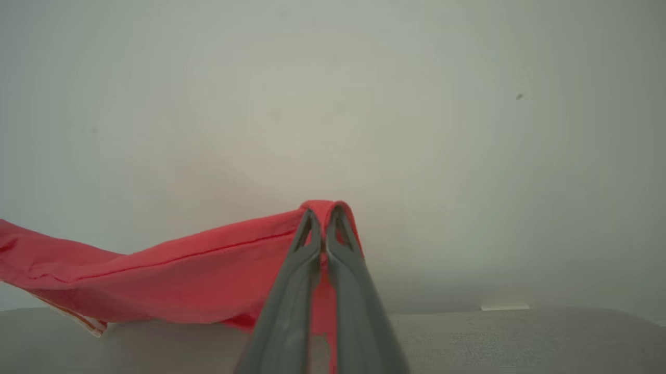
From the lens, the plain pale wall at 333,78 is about 11.5 inches away.
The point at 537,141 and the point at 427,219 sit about 6.2 inches from each other.
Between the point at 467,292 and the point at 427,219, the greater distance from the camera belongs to the point at 467,292.
